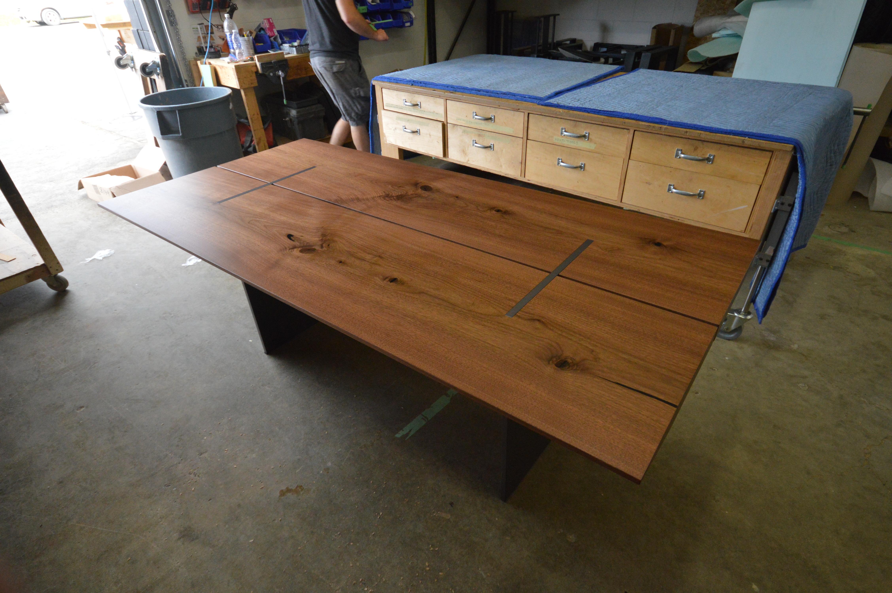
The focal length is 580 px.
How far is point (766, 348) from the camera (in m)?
2.414
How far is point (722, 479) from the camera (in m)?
1.913
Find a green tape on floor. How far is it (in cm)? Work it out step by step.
Position in the image: (426, 415)
Edges: (397, 438), (456, 391)
Span in pixels = sqrt((456 - 397)^2 + (438 - 391)^2) = 75 px
Real span: about 28.4 cm
Distance from the camera = focal length * real span / span in pixels = 580 * 28.4 / 75 = 219.6 cm
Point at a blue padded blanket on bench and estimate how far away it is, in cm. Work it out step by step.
Position in the image: (741, 119)
Edges: (567, 92), (835, 175)
Span in pixels = sqrt((835 - 567)^2 + (175 - 92)^2) = 281 px
Real span: about 116.9 cm
Distance from the camera = focal length * real span / span in pixels = 580 * 116.9 / 281 = 241.3 cm
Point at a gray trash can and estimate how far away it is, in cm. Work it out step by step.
Position in the image: (194, 127)
Edges: (145, 95), (240, 157)
Span in pixels = sqrt((240 - 145)^2 + (157 - 95)^2) = 113 px
Real span: about 68.4 cm
Distance from the camera = focal length * real span / span in pixels = 580 * 68.4 / 113 = 351.1 cm
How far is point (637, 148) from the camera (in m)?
2.460
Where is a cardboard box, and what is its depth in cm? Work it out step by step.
Position in the image: (135, 170)
Edges: (77, 188), (164, 162)
Span in pixels = sqrt((164 - 77)^2 + (188 - 162)^2) = 91 px
Real span: about 61.1 cm
Distance from the camera = focal length * real span / span in pixels = 580 * 61.1 / 91 = 389.4 cm
